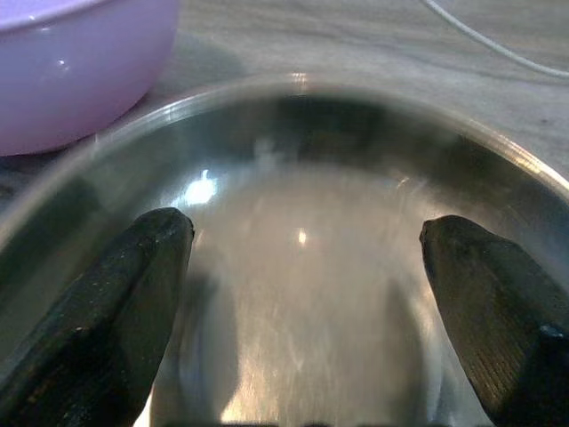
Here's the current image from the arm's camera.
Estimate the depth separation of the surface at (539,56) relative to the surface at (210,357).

0.079 m.

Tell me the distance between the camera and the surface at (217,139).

0.127 m.

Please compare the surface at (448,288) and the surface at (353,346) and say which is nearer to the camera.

The surface at (448,288).

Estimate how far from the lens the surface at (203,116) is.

0.126 m.

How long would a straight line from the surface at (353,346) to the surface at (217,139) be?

0.081 m.

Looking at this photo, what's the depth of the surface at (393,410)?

0.096 m.

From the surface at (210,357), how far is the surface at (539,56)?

0.209 m.

